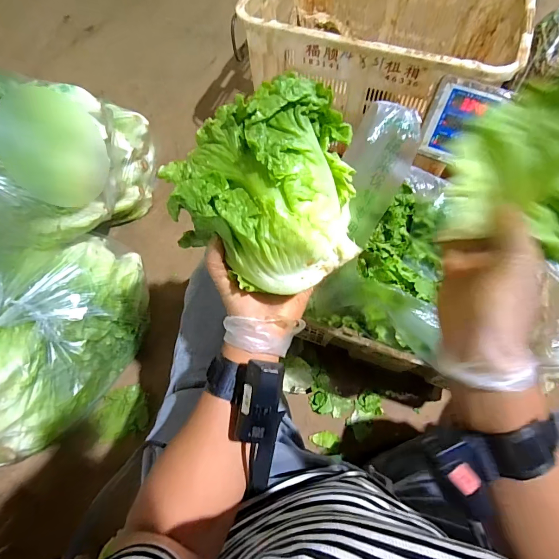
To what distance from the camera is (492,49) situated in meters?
1.049

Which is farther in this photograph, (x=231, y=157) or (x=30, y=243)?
(x=30, y=243)

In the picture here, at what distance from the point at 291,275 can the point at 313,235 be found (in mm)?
43

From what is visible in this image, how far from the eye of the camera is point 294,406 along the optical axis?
2.667 ft

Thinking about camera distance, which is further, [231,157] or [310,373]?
[310,373]

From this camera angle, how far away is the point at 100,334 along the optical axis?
27.48 inches

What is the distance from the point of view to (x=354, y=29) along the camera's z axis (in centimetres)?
117.6

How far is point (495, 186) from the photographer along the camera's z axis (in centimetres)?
25.3

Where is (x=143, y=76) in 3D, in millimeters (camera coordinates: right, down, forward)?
(-493, -735, 1304)

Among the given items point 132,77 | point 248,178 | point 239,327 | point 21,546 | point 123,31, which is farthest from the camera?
point 123,31

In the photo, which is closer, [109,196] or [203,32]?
[109,196]

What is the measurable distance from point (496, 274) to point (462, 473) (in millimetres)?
145

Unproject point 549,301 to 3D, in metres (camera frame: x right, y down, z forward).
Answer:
(0.471, 0.039, 0.629)

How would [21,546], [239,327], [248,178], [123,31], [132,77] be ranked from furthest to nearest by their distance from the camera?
[123,31] > [132,77] > [21,546] > [239,327] > [248,178]

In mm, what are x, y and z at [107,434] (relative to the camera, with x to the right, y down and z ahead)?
(-365, 329, 765)

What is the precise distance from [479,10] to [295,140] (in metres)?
1.108

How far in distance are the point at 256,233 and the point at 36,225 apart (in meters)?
0.596

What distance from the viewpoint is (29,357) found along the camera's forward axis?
60.7 centimetres

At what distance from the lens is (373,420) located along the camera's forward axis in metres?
0.778

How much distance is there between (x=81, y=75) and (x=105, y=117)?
2.306 feet

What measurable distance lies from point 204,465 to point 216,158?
0.894ft

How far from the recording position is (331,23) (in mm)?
1151

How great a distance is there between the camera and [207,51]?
1.380 metres
